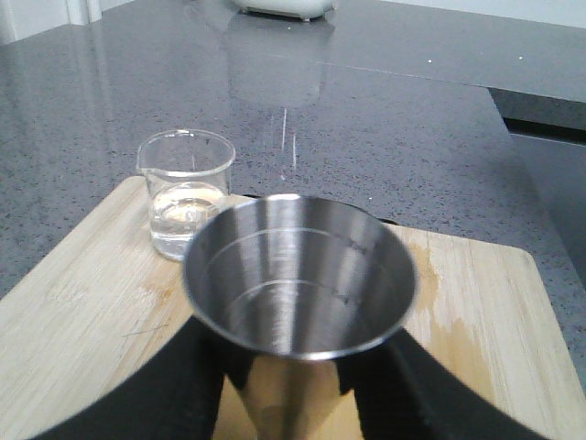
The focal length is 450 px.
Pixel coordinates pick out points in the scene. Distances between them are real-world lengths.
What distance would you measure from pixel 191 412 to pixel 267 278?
4.7 centimetres

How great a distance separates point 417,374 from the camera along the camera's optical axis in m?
0.080

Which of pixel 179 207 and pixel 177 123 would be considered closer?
pixel 179 207

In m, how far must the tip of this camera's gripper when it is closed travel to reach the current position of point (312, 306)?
0.008

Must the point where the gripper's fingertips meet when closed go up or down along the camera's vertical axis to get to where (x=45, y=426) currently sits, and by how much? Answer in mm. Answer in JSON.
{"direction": "down", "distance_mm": 52}

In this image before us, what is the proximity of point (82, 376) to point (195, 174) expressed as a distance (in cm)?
10.0

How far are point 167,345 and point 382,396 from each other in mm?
44

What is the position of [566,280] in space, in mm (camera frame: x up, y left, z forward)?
(-52, -182, 304)

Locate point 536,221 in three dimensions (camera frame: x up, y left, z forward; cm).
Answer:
(-1.6, -19.2, 36.0)

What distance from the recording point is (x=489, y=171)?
0.423 m

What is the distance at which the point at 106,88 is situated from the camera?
49.8 centimetres

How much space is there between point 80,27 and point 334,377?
744mm

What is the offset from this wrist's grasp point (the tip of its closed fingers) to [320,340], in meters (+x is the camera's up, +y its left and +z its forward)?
(-0.004, -0.008, 0.003)

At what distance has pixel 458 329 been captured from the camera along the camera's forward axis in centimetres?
23.6

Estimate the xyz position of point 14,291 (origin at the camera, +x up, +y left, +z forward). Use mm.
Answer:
(-45, 138, 225)

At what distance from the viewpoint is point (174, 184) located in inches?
8.82

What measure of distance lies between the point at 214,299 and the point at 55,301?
0.509 feet

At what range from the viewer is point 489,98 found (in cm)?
60.1

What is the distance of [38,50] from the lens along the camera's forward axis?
22.53 inches

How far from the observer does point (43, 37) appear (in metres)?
0.621

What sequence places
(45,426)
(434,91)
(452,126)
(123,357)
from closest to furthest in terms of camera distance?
(45,426) → (123,357) → (452,126) → (434,91)

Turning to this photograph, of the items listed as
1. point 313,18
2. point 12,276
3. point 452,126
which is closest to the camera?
point 12,276

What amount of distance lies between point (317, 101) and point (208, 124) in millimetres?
146

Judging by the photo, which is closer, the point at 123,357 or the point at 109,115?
the point at 123,357

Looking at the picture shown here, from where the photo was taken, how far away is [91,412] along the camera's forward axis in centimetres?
6.6

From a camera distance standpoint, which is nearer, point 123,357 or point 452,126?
point 123,357

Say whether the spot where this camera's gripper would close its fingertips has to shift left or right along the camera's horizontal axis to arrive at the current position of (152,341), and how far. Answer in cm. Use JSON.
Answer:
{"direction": "left", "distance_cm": 6.5}
